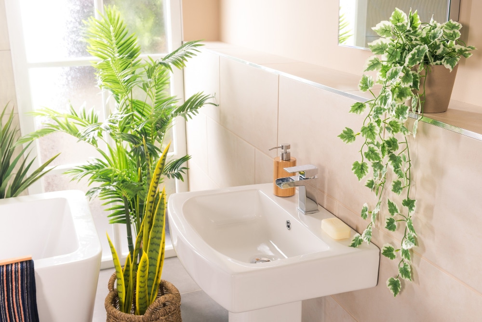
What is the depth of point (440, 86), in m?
1.172
